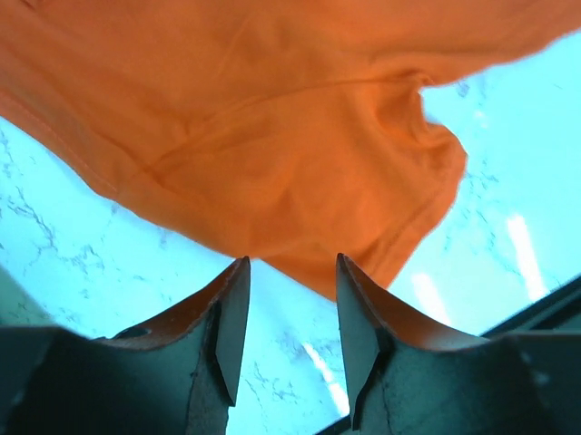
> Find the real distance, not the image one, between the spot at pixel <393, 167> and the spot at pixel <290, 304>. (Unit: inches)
4.7 inches
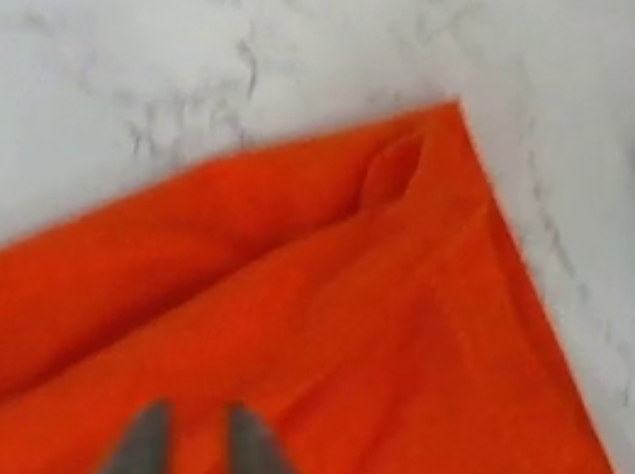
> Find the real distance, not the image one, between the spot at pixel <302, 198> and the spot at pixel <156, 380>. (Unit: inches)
2.4 inches
